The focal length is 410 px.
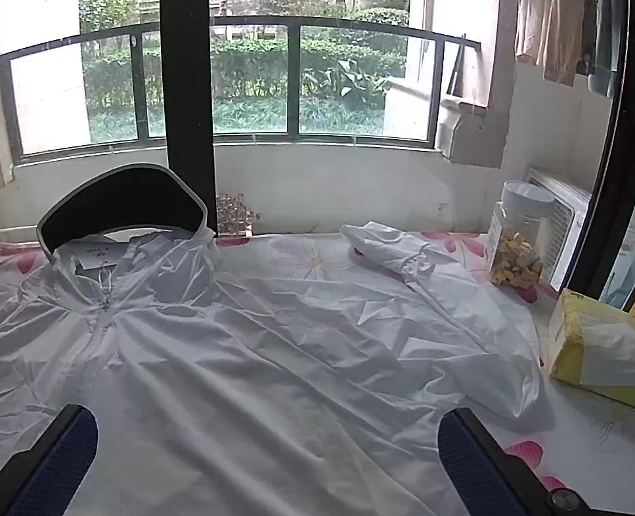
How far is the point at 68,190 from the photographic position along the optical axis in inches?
70.04

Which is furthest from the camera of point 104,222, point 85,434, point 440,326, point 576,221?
point 576,221

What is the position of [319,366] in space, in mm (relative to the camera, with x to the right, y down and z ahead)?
(2, 83, 306)

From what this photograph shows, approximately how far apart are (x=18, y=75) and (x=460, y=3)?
2277mm

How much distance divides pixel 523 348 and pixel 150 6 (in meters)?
1.99

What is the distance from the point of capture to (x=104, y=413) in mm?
253

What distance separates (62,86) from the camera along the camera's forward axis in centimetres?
161.2

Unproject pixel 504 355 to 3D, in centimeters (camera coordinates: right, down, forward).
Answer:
(15.5, 7.5, 30.1)

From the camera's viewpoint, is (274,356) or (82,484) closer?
(82,484)

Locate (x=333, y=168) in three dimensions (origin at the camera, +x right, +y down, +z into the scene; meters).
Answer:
(0.084, -0.433, 1.932)

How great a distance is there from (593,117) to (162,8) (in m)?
2.16

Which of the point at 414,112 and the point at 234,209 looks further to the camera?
the point at 414,112

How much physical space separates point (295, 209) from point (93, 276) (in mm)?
1637

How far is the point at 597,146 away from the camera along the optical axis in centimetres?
172.5

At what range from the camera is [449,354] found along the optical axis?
326 millimetres

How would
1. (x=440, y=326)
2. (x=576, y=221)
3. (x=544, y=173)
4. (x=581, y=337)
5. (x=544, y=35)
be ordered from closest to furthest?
(x=581, y=337), (x=440, y=326), (x=544, y=35), (x=576, y=221), (x=544, y=173)

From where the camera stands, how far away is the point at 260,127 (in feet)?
6.28

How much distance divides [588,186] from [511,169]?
45.9 cm

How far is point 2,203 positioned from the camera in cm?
173.0

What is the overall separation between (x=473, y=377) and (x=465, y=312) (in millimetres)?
95

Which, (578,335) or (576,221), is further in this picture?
(576,221)

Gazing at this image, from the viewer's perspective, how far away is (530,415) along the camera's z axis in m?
0.27

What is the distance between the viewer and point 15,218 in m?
1.78
